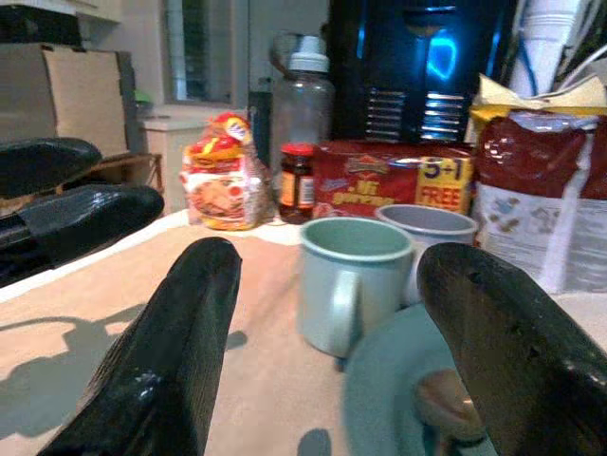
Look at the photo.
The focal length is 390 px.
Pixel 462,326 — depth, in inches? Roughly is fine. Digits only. 3
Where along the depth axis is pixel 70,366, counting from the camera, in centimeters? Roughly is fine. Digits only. 25
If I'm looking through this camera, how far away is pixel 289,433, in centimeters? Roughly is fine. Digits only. 21
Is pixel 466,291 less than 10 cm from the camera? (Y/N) Y
